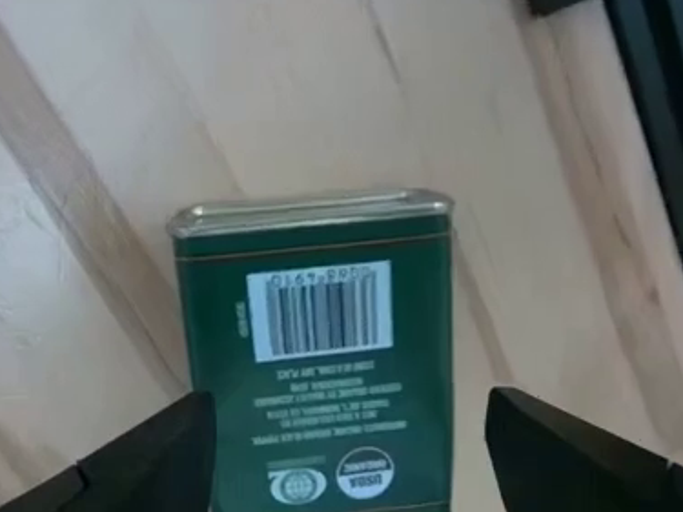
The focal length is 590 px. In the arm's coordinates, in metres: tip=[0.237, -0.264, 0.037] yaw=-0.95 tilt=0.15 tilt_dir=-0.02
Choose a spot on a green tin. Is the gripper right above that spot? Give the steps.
Green tin: at (314, 274)
Where the gripper would land: (349, 381)
Error right in the picture: about -0.007 m
Error up in the picture: about 0.023 m
Picture right, in the arm's axes = (cos(yaw), sin(yaw)) = (cos(-0.95), sin(-0.95)) = (0.582, -0.813)
Picture up, in the arm's axes = (-sin(yaw), cos(yaw)) = (0.813, 0.582)
Move = error right * picture right + error up * picture up = -0.007 * (0.582, -0.813) + 0.023 * (0.813, 0.582) = (0.015, 0.019) m
Target = tip + move = (0.237, -0.264) + (0.015, 0.019) = (0.252, -0.245) m
Distance to move = sqrt(0.015^2 + 0.019^2) = 0.024 m
Lined up (within 0.02 m)? 0.024 >= 0.02, so no
